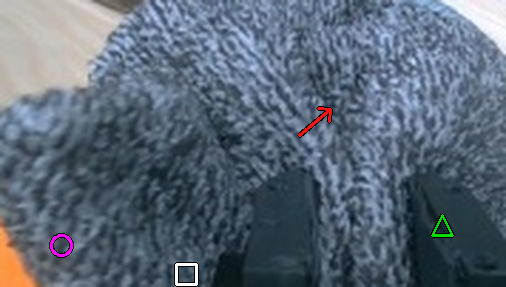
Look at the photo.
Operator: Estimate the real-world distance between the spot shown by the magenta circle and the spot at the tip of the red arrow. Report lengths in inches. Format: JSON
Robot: {"estimate_in": 2.0}
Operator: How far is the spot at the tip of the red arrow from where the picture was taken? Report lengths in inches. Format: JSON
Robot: {"estimate_in": 4.4}
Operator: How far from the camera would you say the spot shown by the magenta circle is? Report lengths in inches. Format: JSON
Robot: {"estimate_in": 3.4}
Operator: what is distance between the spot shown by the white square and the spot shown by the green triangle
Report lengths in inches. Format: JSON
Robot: {"estimate_in": 1.5}
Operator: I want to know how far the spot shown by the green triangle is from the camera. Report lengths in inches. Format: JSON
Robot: {"estimate_in": 3.3}
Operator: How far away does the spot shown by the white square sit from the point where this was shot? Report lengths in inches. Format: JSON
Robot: {"estimate_in": 3.6}
